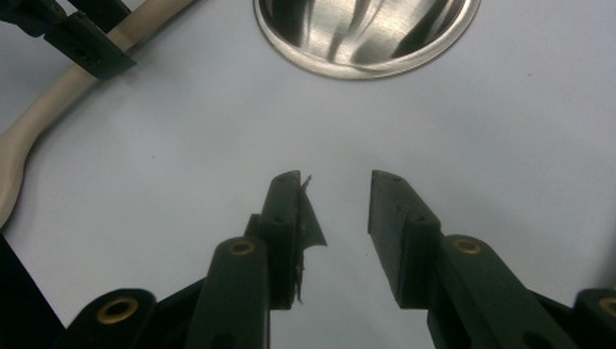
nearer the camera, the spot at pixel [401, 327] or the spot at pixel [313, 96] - the spot at pixel [401, 327]
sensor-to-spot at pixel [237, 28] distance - 0.212 m
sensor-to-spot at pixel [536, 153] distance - 0.167 m
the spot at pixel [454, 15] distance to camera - 0.191 m
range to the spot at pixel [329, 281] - 0.163 m
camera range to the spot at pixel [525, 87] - 0.177 m
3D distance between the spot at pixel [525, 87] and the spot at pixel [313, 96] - 0.121 m
